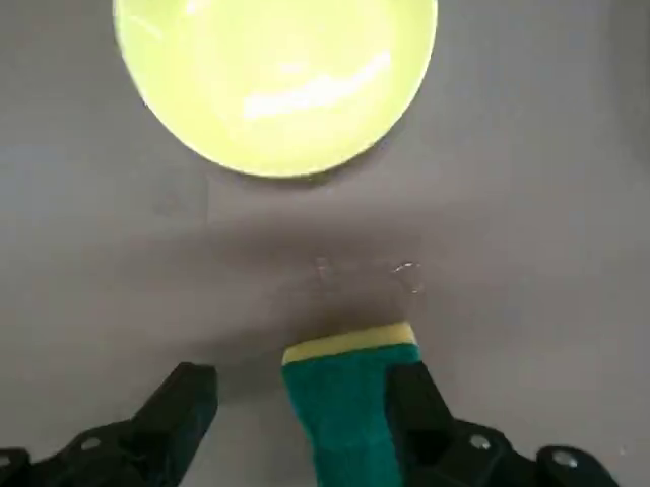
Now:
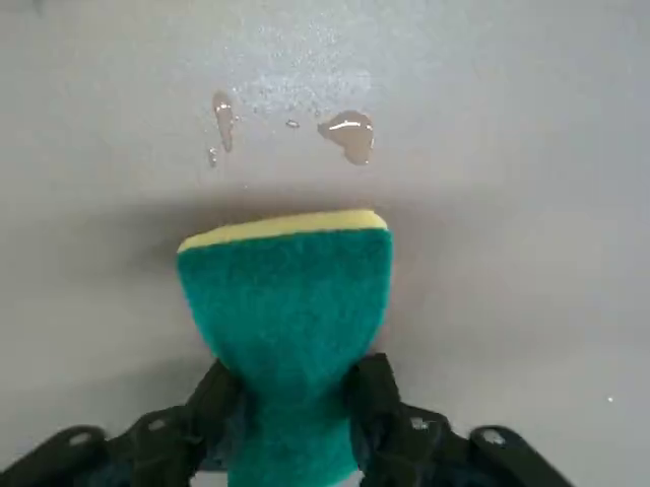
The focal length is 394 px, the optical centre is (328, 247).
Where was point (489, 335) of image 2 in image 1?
[515, 403]
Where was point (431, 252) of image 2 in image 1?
[468, 347]
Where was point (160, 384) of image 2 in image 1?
[278, 446]
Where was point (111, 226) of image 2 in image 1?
[245, 342]
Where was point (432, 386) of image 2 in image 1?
hidden
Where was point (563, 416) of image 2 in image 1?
hidden
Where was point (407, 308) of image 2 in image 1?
[453, 387]
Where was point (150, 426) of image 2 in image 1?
on the gripper
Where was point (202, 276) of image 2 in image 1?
[320, 385]
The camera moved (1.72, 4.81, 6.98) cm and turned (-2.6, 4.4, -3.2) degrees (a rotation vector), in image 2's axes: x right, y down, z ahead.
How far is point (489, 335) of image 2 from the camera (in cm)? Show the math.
Same point in image 1: (515, 403)
Lens distortion: small
Without the rotation = (515, 403) rotated by (2.6, -4.4, 3.2) degrees = (468, 387)
Shift in y = 387 − 335 = 52 px
Pixels from centre = 387 − 247 = 140 px
Depth = (focal length × move down − pixels from centre × move ahead) / shift = (394 × 4.81 − 140 × 6.98) / 52 = (1895.14 − 977.2) / 52 = 917.94 / 52 = 17.7 cm
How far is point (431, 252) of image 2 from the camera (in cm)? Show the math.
Same point in image 1: (468, 347)
Lens distortion: small
Without the rotation = (468, 347) rotated by (2.6, -4.4, 3.2) degrees = (428, 333)
Shift in y = 333 − 252 = 81 px
Pixels from centre = 333 − 247 = 86 px
Depth = (focal length × move down − pixels from centre × move ahead) / shift = (394 × 4.81 − 86 × 6.98) / 81 = (1895.14 − 600.28) / 81 = 1294.86 / 81 = 16.0 cm
